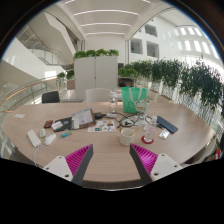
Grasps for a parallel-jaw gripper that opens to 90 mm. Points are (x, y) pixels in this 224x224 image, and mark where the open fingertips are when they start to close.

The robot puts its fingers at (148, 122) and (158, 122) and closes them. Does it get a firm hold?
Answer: Yes

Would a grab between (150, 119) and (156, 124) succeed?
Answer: Yes

